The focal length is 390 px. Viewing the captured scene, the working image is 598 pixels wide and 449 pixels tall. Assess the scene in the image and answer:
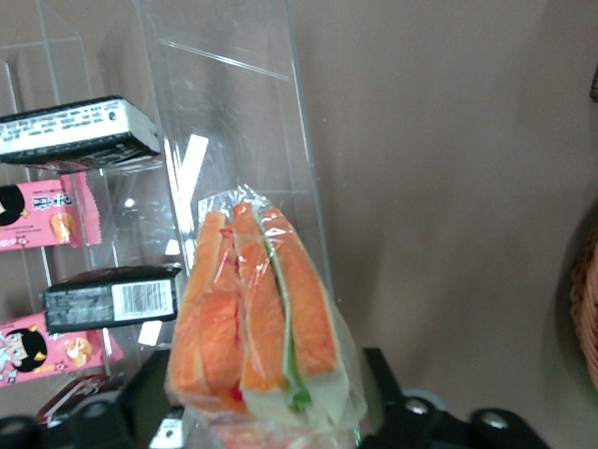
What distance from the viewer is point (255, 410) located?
0.109 m

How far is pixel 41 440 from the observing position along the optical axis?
9.7cm

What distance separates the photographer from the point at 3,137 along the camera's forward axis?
0.203m

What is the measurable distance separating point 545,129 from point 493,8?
12.3cm

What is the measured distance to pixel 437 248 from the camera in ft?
1.194

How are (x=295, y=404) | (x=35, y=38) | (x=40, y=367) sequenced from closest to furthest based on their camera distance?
(x=295, y=404)
(x=40, y=367)
(x=35, y=38)

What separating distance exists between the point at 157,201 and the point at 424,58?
0.277 meters

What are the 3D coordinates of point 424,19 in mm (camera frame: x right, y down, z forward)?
(115, -188, 353)

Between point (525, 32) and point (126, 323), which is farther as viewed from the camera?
point (525, 32)

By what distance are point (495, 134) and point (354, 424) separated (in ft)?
1.086

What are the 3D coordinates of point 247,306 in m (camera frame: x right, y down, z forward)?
(-0.017, 0.027, 0.126)

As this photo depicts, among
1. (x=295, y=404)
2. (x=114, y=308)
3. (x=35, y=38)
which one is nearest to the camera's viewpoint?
(x=295, y=404)

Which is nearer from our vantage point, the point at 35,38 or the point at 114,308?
the point at 114,308

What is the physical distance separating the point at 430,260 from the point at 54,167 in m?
0.310

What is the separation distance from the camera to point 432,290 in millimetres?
366

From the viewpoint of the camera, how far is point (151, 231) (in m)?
0.349

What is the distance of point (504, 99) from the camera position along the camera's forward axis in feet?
1.181

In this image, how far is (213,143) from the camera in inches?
13.76

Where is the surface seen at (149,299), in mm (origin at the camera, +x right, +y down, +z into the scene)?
(-83, 41, 212)

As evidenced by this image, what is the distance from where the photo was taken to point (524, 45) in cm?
35.8

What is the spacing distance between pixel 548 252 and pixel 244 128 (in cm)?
31.0

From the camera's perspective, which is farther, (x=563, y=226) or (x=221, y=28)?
(x=563, y=226)

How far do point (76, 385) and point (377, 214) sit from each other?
0.290 meters
